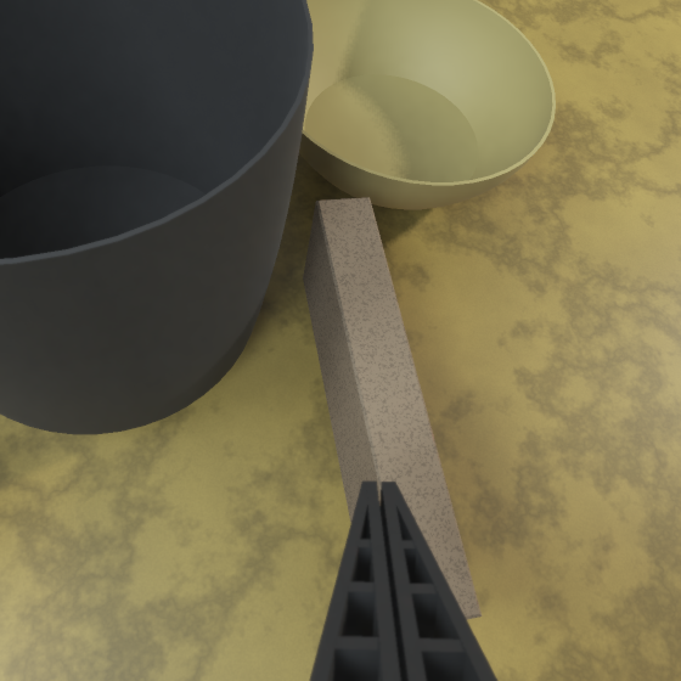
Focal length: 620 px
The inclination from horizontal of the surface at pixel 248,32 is 88 degrees.
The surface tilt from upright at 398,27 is 29 degrees.
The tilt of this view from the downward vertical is 28 degrees.
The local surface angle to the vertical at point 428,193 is 13 degrees.
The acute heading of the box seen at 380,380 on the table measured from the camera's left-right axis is 79 degrees.
